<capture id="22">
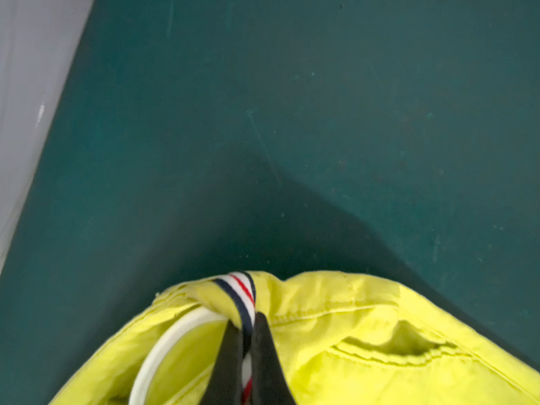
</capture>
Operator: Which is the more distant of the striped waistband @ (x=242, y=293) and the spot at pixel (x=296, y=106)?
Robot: spot at pixel (x=296, y=106)
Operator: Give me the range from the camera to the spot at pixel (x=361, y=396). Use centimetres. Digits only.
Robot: 16.0
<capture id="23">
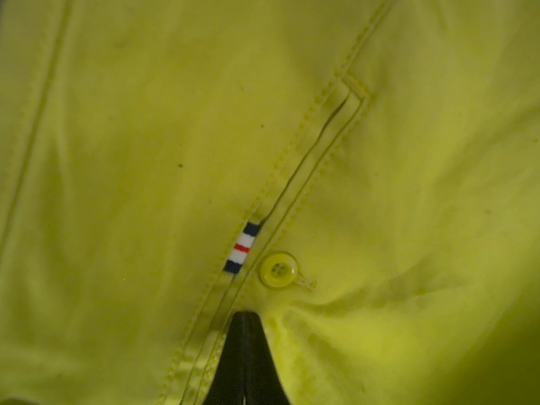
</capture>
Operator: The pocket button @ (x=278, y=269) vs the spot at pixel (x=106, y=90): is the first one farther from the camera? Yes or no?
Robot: Yes.
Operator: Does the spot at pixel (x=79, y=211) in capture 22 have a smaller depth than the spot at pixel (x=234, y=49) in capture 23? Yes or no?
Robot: No.
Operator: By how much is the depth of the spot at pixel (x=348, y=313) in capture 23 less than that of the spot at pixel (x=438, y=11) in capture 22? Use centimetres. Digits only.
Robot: 4.8
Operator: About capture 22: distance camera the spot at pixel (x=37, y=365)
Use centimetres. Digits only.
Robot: 16.0
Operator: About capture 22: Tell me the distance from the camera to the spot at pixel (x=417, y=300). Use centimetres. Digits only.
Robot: 15.7
